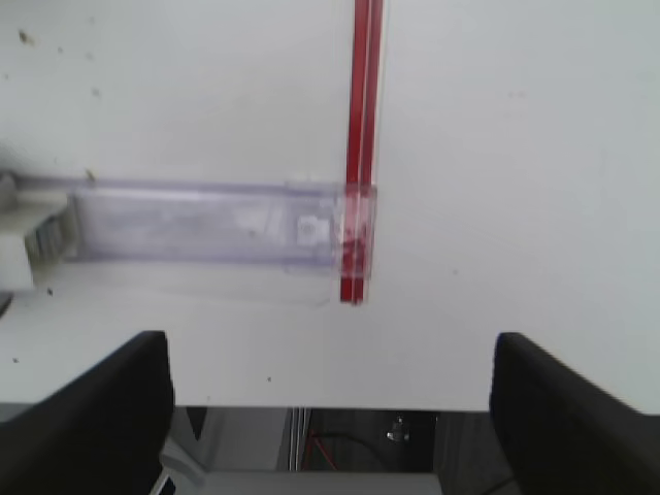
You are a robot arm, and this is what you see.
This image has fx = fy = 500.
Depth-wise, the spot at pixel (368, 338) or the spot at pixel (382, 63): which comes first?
the spot at pixel (382, 63)

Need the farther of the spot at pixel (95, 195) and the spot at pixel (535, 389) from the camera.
the spot at pixel (95, 195)

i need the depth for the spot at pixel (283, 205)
20.6 centimeters

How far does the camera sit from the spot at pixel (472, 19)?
18.4 centimeters

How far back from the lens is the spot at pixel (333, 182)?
20.3 centimeters

